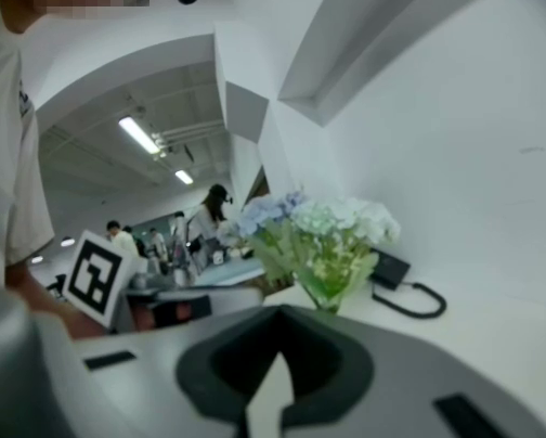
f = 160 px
From where the camera stands, is pixel <134, 144> or pixel <204, 94> closer?
Answer: Pixel <204, 94>.
From where the camera stands, is pixel <152, 194> or pixel <280, 360> closer?
Answer: Pixel <280, 360>.
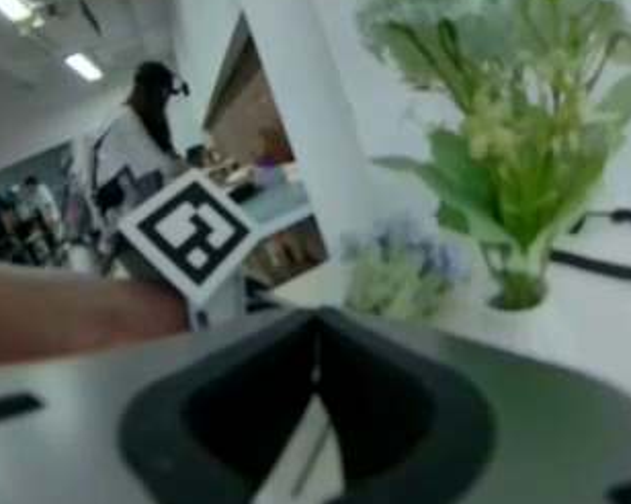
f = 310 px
From where the camera stands, is pixel <334, 13> or pixel <461, 78> closer?
Answer: Pixel <461, 78>.
From where the camera stands, is pixel <332, 263> or pixel <263, 119> closer?
Answer: Pixel <332, 263>.
